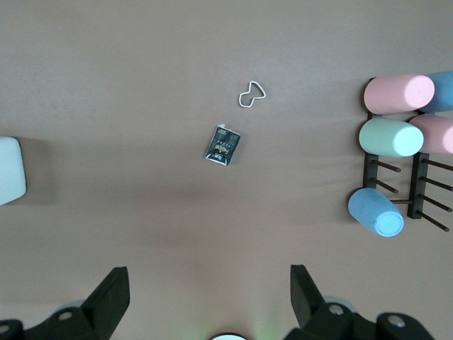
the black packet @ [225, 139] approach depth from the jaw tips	440 mm.
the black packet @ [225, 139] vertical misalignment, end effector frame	Up by 77 mm.
